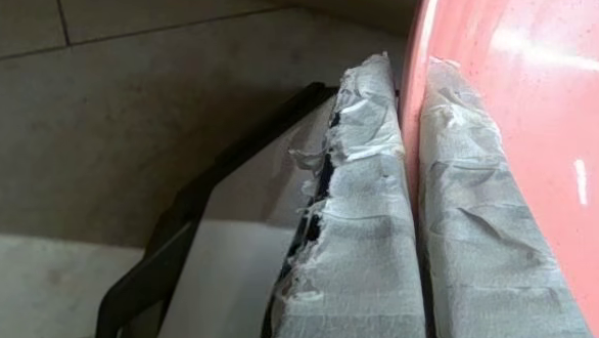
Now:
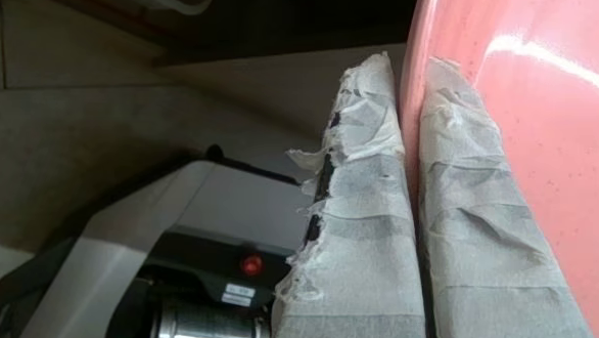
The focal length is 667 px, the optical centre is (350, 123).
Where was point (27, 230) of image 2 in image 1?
[128, 222]
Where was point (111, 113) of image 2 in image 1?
[205, 57]
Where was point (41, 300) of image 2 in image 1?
[166, 310]
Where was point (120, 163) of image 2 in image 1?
[226, 119]
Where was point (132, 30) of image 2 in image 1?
out of view
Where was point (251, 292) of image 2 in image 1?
hidden
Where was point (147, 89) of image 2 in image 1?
[243, 20]
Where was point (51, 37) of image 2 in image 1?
out of view
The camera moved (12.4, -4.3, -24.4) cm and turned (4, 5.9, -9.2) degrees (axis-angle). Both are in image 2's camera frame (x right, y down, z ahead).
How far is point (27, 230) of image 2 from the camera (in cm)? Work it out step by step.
Same point in image 1: (128, 222)
Lens distortion: small
Without the rotation = (128, 222) rotated by (-4, -5.9, 9.2) degrees = (28, 231)
Disparity in x = 28 - 27 = 1 px, too small to triangulate
Depth by eye ~ 97.4 cm
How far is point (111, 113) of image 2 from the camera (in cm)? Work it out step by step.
Same point in image 1: (205, 57)
Lens distortion: small
Without the rotation = (205, 57) rotated by (-4, -5.9, 9.2) degrees = (142, 74)
Disparity in y = 74 - 113 = -39 px
Pixels from centre = 74 - 123 = -49 px
Depth = (focal length * move down - pixels from centre * move ahead) / disparity = (667 * (-4.3) - (-49) * (-24.4)) / (-39) = (-2868.1 - 1195.6) / (-39) = -4063.7 / (-39) = 104.2 cm
